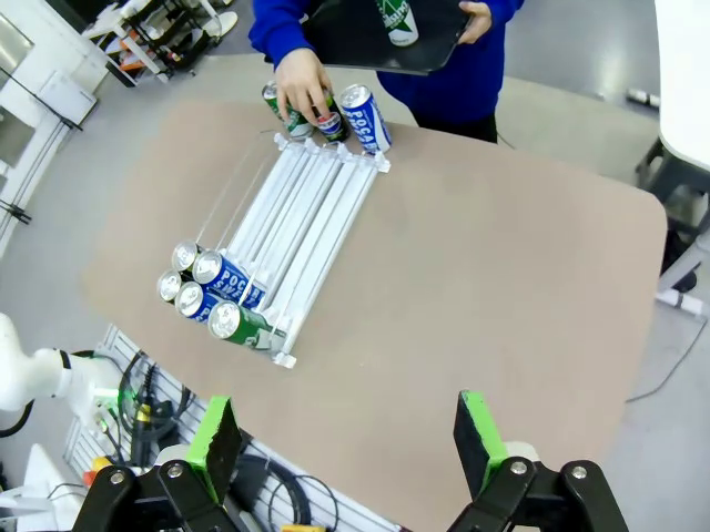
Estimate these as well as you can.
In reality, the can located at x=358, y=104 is 5 cm wide.
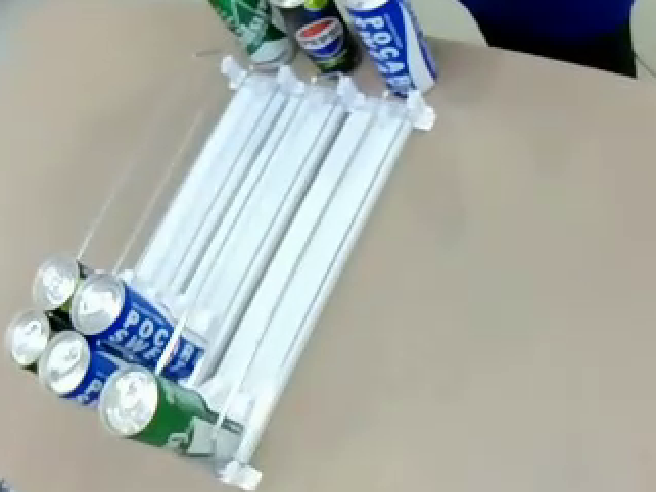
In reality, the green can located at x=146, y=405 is 5 cm wide.
